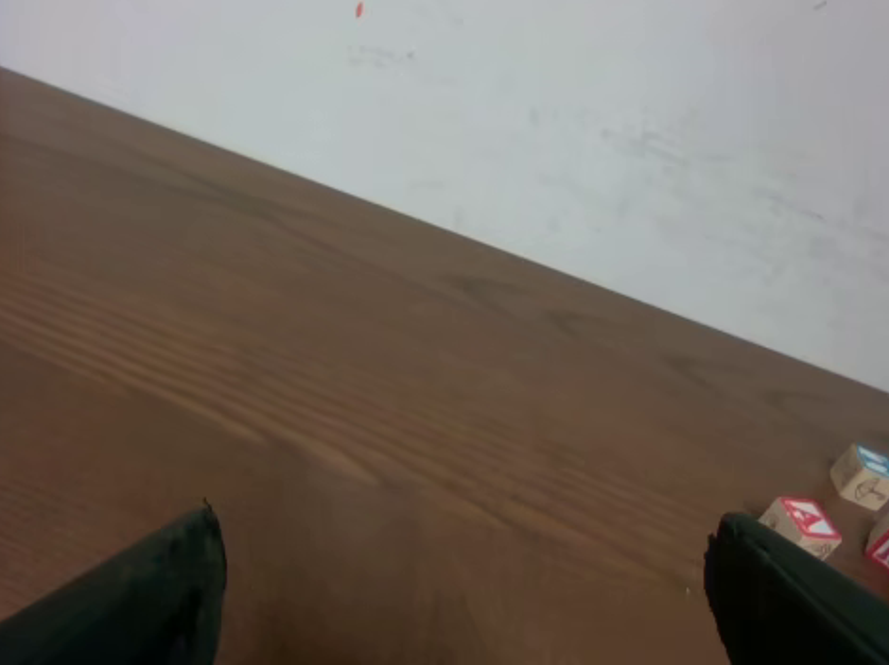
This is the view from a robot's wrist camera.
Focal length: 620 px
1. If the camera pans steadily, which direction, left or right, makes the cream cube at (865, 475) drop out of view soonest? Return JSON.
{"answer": "left"}
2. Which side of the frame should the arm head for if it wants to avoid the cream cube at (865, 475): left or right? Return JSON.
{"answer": "left"}
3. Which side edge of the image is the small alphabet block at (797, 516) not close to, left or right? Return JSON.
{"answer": "left"}
